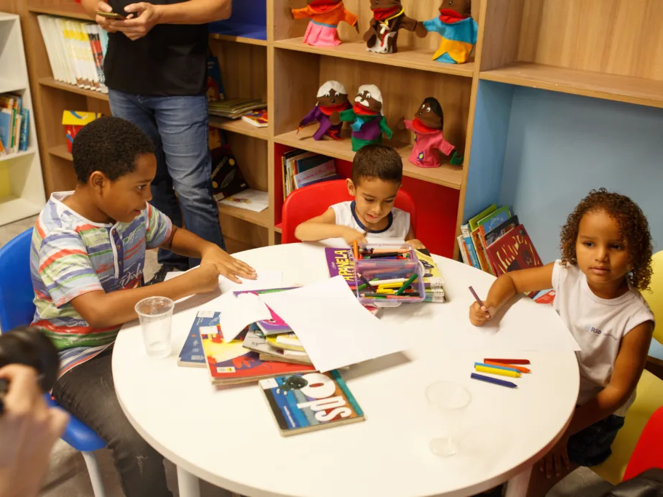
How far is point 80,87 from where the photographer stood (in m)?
3.24

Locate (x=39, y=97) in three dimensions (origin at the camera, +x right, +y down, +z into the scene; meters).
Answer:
(-1.59, -0.82, 3.48)

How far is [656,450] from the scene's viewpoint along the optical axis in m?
1.22

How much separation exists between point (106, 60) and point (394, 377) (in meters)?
2.02

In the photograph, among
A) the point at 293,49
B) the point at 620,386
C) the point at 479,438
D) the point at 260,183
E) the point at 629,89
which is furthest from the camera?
the point at 260,183

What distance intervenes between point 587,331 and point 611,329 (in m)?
0.06

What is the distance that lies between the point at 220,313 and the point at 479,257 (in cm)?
114

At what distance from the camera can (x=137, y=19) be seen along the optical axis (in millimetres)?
2304

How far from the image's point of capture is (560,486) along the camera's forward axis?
1.89m

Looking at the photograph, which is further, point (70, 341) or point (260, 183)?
point (260, 183)

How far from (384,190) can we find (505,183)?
0.79 meters

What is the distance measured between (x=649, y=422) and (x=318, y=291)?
2.37 ft

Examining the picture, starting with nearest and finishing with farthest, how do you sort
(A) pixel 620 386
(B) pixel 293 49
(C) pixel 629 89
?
(A) pixel 620 386, (C) pixel 629 89, (B) pixel 293 49

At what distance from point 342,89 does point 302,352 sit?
148 centimetres

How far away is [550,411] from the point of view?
3.86ft

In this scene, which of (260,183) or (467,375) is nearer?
(467,375)

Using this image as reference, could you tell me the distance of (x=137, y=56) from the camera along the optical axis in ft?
8.21

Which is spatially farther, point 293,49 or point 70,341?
point 293,49

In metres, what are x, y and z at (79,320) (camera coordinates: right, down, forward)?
(-0.61, 0.17, 1.55)

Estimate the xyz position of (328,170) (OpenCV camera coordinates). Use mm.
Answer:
(-13, -338, 2793)

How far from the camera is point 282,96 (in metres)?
2.59

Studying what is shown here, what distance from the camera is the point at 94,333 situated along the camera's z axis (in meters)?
1.57

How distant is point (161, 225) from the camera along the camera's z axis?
1.77 metres
